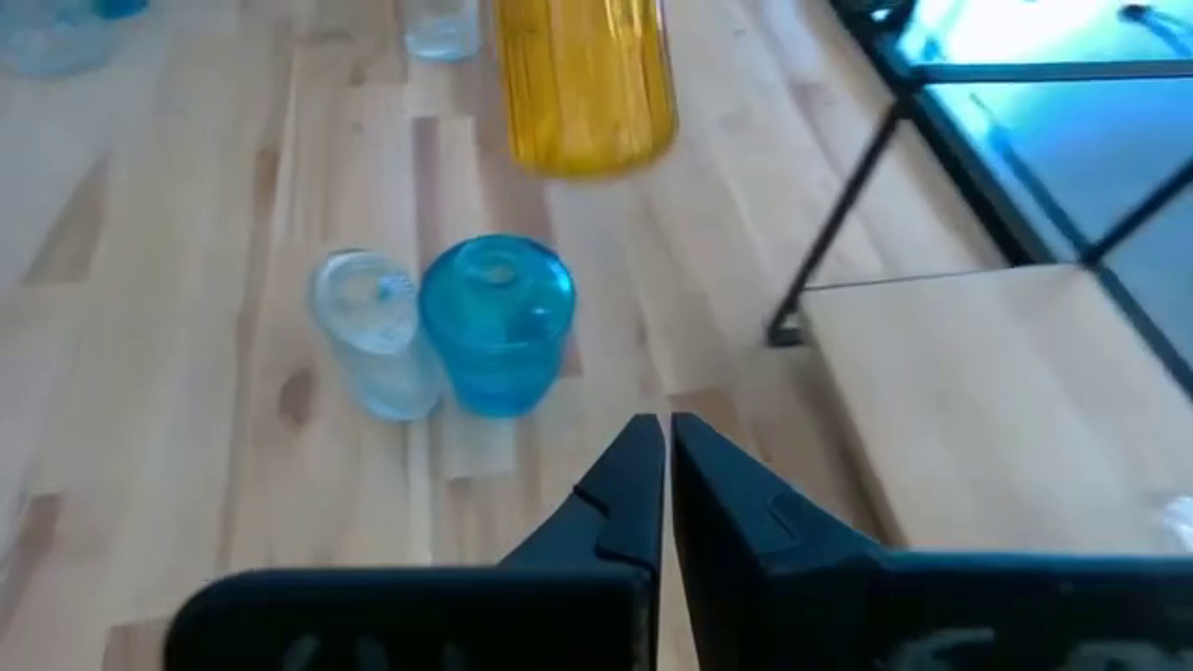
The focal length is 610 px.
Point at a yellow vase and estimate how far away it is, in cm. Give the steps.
Pixel: (582, 47)
Edge pixels: (505, 93), (669, 71)
Apparent span = √((669 - 505)² + (93 - 71)²) = 165 px
Physical span ≈ 5.8 cm
Distance = focal length × physical span / apparent span = 610 × 5.8 / 165 = 21.4 cm
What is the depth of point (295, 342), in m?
0.334
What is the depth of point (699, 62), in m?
0.524
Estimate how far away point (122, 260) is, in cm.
34.8
